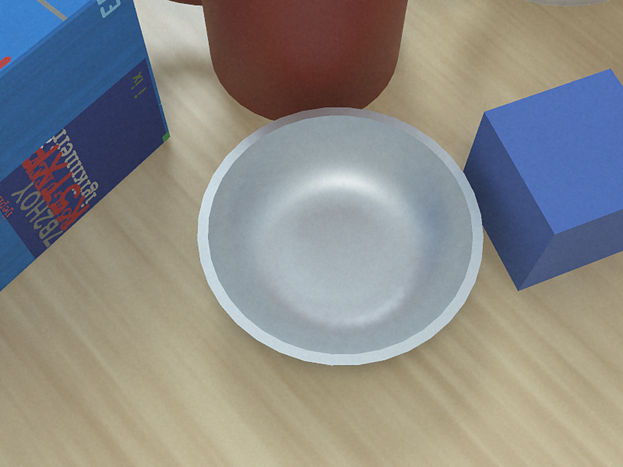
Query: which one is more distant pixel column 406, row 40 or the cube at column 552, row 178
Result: Pixel column 406, row 40, it's more distant.
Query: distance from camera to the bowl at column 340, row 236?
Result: The bowl at column 340, row 236 sits about 26 cm away.
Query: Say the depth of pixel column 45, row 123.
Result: It's 22 cm away.
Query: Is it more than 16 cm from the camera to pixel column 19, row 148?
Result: yes
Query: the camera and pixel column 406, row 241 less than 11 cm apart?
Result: no
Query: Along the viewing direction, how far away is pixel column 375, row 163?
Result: Approximately 26 cm.
